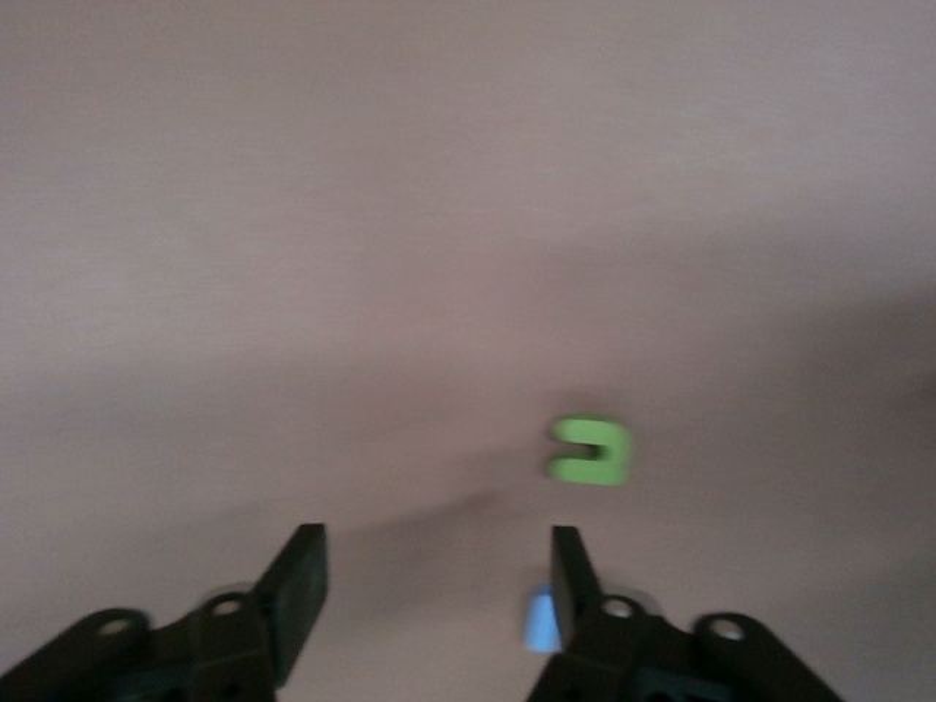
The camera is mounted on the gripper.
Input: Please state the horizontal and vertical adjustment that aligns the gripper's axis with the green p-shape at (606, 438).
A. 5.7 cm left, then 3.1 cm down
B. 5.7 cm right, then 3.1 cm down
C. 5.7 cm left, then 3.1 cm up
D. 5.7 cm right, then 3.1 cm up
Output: D.
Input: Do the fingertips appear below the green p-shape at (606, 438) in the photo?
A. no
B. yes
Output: B.
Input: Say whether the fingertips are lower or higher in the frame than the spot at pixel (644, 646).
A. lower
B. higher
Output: B.
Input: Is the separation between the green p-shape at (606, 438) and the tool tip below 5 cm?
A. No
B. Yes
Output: A.
